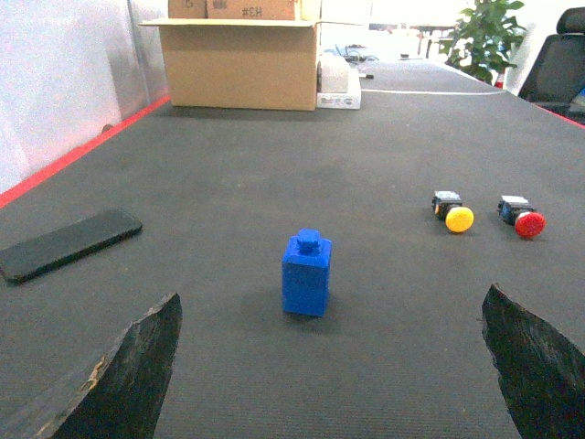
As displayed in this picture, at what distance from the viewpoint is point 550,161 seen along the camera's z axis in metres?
0.831

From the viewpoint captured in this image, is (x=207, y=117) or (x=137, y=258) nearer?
(x=137, y=258)

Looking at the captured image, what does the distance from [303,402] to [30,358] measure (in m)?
0.267

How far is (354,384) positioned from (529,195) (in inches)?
20.87

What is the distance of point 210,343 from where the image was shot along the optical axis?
1.219ft

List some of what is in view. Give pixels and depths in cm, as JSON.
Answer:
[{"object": "black phone", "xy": [69, 241], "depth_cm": 49.9}]

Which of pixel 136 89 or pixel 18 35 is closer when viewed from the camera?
pixel 18 35

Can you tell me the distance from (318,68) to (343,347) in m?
1.010

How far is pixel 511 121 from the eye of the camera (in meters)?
1.103

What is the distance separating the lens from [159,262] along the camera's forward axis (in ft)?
1.590

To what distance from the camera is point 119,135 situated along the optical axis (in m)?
0.932

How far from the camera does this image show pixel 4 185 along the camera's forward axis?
673 millimetres

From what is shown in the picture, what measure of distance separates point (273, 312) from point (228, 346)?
62 mm

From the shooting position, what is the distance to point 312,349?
36.6 cm

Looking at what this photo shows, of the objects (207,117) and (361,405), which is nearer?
(361,405)

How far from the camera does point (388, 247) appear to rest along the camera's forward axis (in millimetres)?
519

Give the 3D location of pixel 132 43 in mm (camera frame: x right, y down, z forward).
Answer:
(-513, -557, 1111)

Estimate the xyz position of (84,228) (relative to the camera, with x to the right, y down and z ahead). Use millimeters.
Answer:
(-314, 2, 530)
